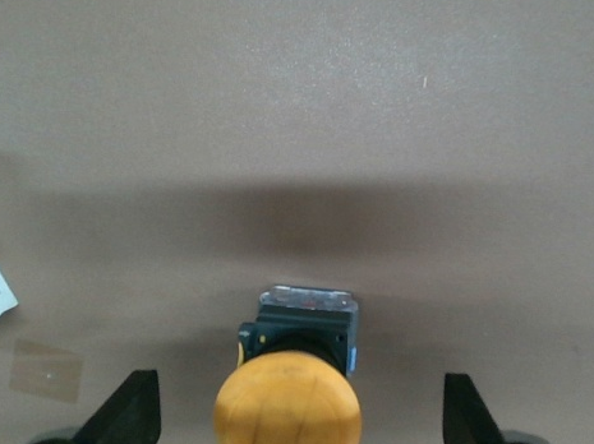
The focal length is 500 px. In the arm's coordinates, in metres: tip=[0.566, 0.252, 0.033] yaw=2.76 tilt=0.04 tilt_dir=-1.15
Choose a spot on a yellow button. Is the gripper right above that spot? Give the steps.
Yellow button: at (286, 410)
Where the gripper would land: (306, 387)
Gap right in the image ≈ -0.001 m
Gap up in the image ≈ 0.011 m (measured parallel to the ground, though from here the point appears below the landing spot)
Image right, in the arm's axes = (cos(yaw), sin(yaw)) = (cos(2.76), sin(2.76)) = (-0.928, 0.372)
Image up, in the arm's axes = (-sin(yaw), cos(yaw)) = (-0.372, -0.928)
Move = gap right × image right + gap up × image up = -0.001 × (-0.928, 0.372) + 0.011 × (-0.372, -0.928) = (-0.003, -0.011) m
New position = tip + move = (0.566, 0.252) + (-0.003, -0.011) = (0.563, 0.241) m
Distance to move = √((-0.003)² + (-0.011)²) = 0.011 m
Lined up (within 0.02 m)? 0.011 < 0.02, so yes
